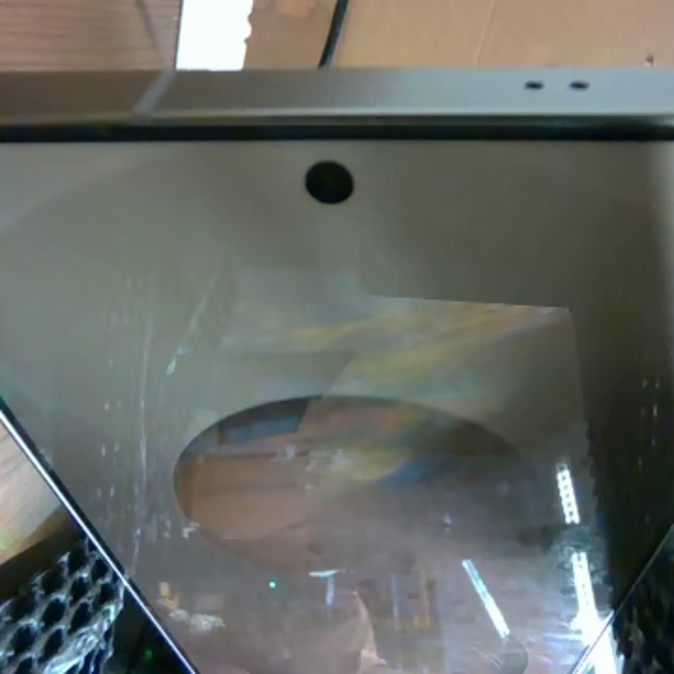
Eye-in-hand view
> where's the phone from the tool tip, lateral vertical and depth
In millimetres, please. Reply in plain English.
1 mm right, 46 mm up and 13 mm back in the hand's frame.
